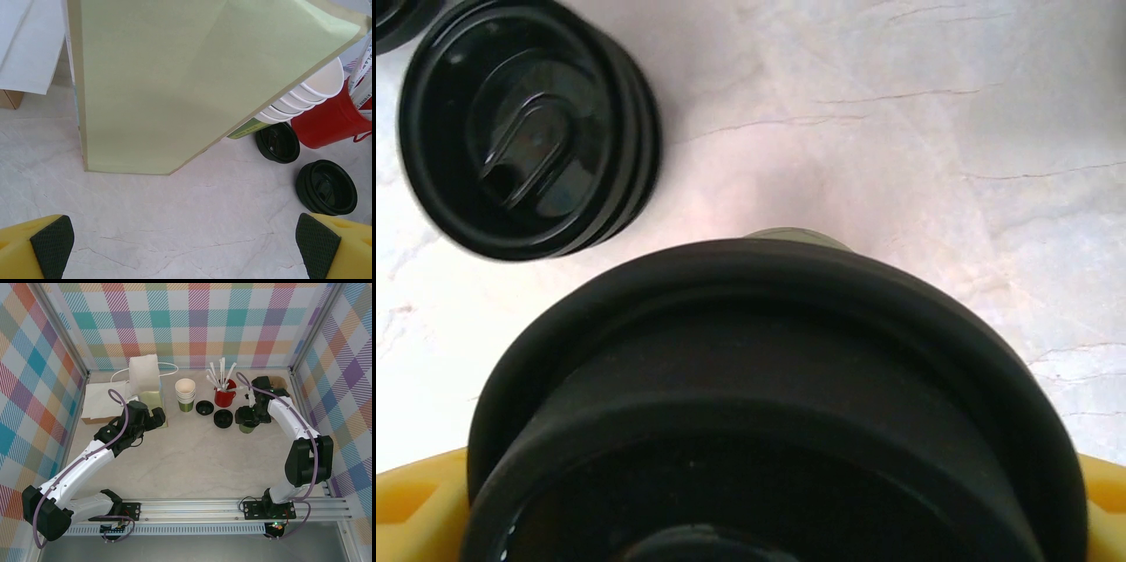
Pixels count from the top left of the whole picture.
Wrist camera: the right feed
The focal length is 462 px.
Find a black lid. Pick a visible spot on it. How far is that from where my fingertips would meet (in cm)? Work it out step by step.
Where the fingertips would meet: pixel (752, 456), depth ≈ 9.3 cm
Black lid: pixel (774, 398), depth ≈ 4.4 cm
Ahead = object depth - fingertip depth = 4.4 - 9.3 = -4.9 cm
Right of the fingertips ≈ 0.1 cm
Down from the fingertips ≈ -2.4 cm
Distance = √(ahead² + right² + down²) = √((-4.9)² + 0.1² + (-2.4)²) = 5.5 cm
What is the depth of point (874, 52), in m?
0.18
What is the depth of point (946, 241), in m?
0.19
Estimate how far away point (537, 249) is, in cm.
15.9
